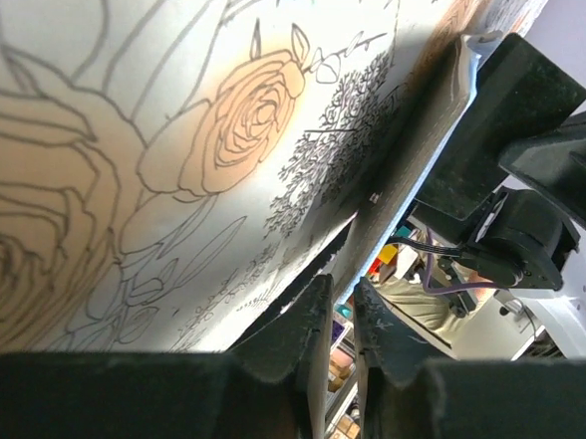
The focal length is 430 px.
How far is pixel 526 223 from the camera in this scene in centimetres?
35.1

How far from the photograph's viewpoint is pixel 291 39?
63 mm

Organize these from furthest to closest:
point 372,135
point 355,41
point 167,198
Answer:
point 372,135, point 355,41, point 167,198

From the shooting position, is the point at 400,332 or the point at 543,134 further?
the point at 543,134

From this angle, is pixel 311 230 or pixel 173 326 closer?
pixel 173 326

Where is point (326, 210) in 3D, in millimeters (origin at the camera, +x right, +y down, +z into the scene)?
(13, -3, 159)

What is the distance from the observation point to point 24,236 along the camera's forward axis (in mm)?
45

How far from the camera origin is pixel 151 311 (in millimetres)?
83

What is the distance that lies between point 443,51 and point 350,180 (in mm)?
61

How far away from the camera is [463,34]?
17.0 centimetres

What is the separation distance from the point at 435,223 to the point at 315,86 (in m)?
0.336

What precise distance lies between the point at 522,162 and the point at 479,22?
68 mm

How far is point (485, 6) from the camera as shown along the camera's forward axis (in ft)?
0.564

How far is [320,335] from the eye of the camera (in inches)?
3.80

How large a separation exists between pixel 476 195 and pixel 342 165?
0.113m

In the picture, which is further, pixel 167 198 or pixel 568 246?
pixel 568 246

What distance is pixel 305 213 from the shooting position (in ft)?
0.449

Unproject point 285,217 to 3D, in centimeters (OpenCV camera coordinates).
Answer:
(-0.2, -0.1, 12.0)

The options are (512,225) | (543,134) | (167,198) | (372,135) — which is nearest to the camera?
(167,198)

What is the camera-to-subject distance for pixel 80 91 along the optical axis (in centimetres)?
4.0

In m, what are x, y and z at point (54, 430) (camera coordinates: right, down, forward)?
(-0.017, 0.015, 0.033)

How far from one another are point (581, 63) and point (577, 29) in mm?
45

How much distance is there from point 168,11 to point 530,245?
0.368 metres
